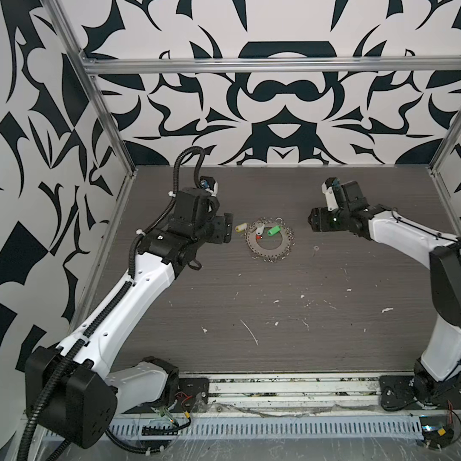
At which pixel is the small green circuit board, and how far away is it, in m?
(437, 430), 0.719 m
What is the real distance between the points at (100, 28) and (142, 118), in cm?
29.8
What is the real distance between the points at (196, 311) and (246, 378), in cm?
21.8
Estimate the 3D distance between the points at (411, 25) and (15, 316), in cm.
121.7
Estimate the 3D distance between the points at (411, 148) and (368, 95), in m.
0.308
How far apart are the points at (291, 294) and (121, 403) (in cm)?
50.4
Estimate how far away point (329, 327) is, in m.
0.860
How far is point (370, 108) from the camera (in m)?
1.089
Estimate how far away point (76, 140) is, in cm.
96.2
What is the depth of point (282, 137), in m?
1.177
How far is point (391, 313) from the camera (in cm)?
88.5
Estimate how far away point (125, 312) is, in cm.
45.7
